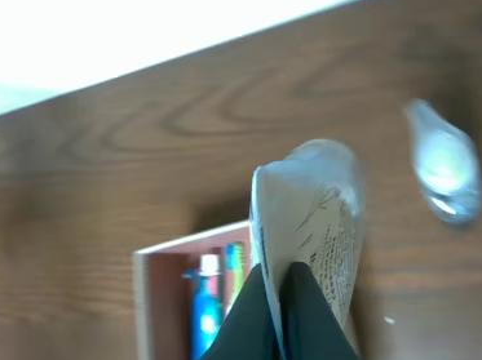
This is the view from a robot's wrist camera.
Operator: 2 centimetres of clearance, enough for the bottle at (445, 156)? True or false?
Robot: false
